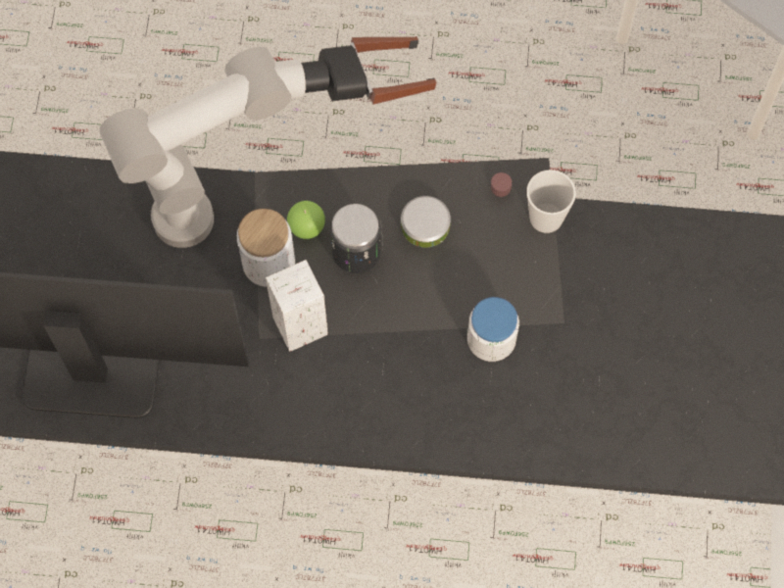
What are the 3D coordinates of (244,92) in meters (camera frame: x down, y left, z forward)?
(-0.319, 0.234, 2.817)

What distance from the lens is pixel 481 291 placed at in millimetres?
3040

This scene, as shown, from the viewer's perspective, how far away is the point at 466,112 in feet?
13.46

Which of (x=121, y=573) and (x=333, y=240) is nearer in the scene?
(x=333, y=240)

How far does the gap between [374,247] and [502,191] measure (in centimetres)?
26.4

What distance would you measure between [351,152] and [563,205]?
1.09 m

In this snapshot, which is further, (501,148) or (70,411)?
(501,148)

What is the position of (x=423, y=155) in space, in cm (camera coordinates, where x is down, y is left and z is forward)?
(-31.7, -7.3, 406.4)

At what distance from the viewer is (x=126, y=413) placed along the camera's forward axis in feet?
9.69

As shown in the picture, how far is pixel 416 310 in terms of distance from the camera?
3.03 m

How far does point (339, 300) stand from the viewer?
303.4 centimetres

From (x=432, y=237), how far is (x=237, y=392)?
423mm

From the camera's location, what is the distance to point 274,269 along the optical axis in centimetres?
296.8

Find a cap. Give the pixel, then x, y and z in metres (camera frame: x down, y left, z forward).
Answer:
(501, 184), at (-0.190, -0.190, 3.085)

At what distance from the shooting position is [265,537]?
3.75 metres

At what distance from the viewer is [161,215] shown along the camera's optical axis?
120.21 inches

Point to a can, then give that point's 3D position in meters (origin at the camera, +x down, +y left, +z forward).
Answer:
(425, 221), at (-0.123, -0.058, 3.048)

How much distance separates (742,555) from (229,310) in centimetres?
154.2

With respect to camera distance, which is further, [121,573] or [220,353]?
[121,573]
